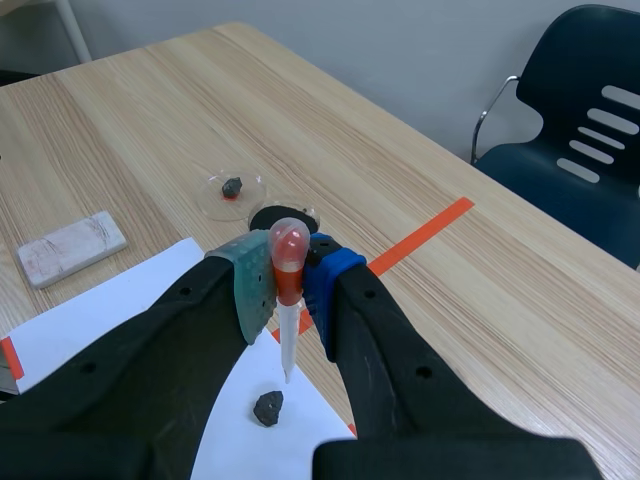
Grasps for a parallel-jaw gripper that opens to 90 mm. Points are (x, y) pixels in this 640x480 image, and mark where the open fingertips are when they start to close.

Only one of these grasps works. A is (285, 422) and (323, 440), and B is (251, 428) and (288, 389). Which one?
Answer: B

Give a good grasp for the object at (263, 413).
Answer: [[246, 401], [291, 415]]

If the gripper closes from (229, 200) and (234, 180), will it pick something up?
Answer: Yes

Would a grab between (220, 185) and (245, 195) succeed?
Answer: Yes

